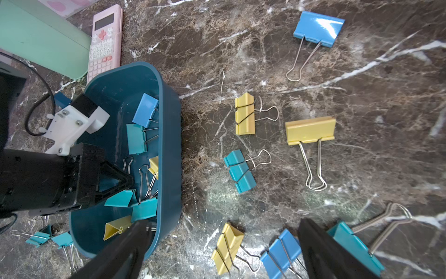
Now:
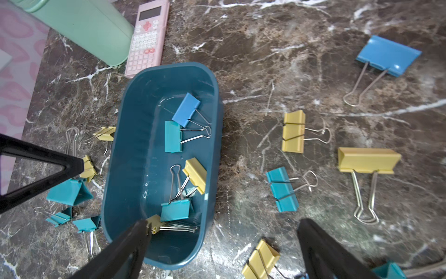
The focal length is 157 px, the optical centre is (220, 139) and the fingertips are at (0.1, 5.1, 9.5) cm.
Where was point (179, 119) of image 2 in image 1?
[140, 120]
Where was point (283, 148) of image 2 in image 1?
[237, 132]
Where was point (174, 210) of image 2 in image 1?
[143, 209]
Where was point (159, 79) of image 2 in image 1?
[114, 84]
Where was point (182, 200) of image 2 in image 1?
[150, 199]
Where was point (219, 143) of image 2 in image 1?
[178, 137]
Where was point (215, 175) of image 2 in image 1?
[177, 169]
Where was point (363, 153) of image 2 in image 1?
[304, 124]
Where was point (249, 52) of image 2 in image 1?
[199, 45]
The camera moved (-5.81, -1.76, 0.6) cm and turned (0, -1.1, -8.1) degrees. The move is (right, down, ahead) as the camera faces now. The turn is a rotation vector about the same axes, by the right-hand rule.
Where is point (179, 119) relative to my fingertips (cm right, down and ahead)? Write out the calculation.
In image 1: (140, 120)
Lens distortion: small
With the camera's turn undone = (140, 120) rotated by (0, 1.1, 8.1) degrees = (147, 109)
Shift in x = 147 - 179 = -32 px
Pixels from centre = 147 - 220 = -73 px
Depth = (focal length · move right - pixels from centre · move ahead) / shift = (157 · (-5.81) - (-73) · 0.6) / (-32) = (-912.17 - (-43.8)) / (-32) = -868.37 / (-32) = 27.1 cm
Right of the camera ≈ -7.1 cm
Down from the camera ≈ -3.3 cm
Offset = (right, down, depth) - fingertips = (-7.1, -3.3, 27.1) - (0.1, 5.1, 9.5) = (-7.2, -8.4, 17.6) cm
Between the fingers? no
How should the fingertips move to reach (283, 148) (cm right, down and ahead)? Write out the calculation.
In image 1: (237, 132)
Lens distortion: small
With the camera's turn undone = (237, 132) rotated by (0, 1.1, 8.1) degrees = (241, 135)
Shift in x = 241 - 283 = -42 px
Pixels from centre = 241 - 220 = 21 px
Depth = (focal length · move right - pixels from centre · move ahead) / shift = (157 · (-5.81) - 21 · 0.6) / (-42) = (-912.17 - 12.6) / (-42) = -924.77 / (-42) = 22.0 cm
Right of the camera = (x - centre x) · depth / focal length = (283 - 220) · 22.0 / 157 = 8.8 cm
Down from the camera = (y - centre y) · depth / focal length = (148 - 139) · 22.0 / 157 = 1.3 cm
Offset = (right, down, depth) - fingertips = (8.8, 1.3, 22.0) - (0.1, 5.1, 9.5) = (8.7, -3.8, 12.5) cm
Between the fingers? no
